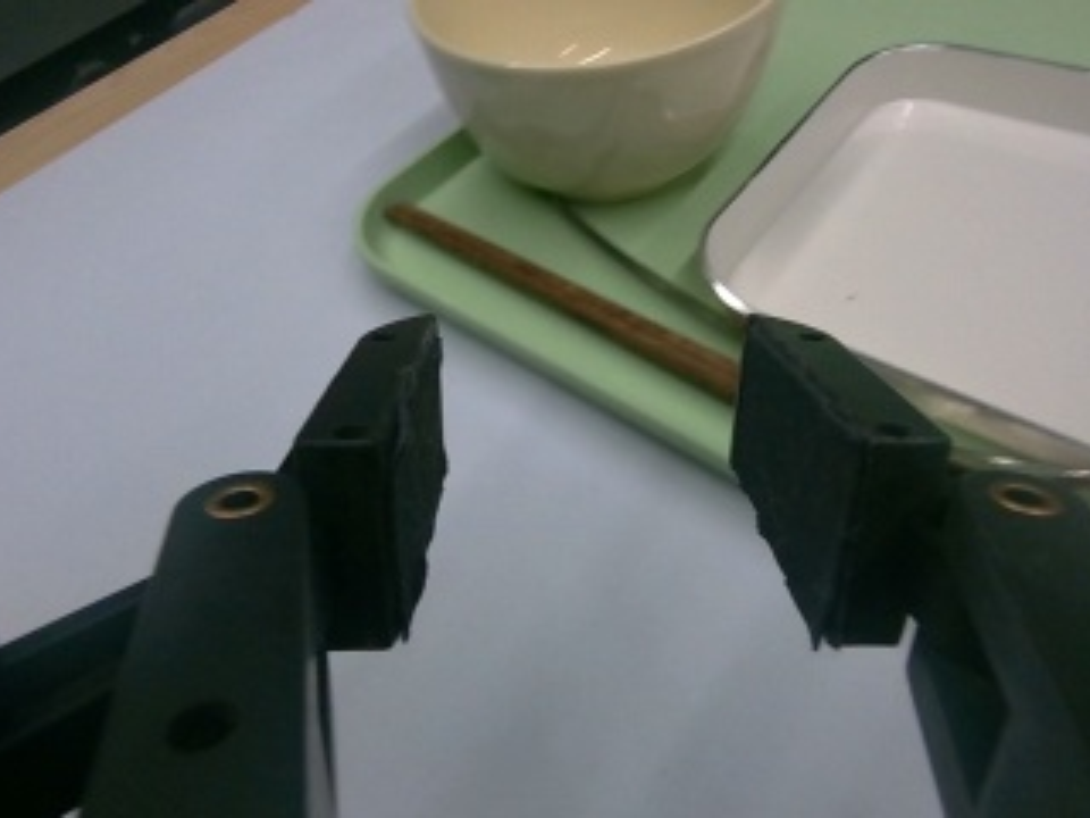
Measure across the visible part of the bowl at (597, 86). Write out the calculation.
Physical span ≈ 9.3 cm
Opposite edges: (447, 100), (747, 100)
Span in the image = 747 - 447 = 300 px
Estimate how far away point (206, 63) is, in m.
0.423
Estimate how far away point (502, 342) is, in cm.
22.4
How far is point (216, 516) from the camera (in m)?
0.074
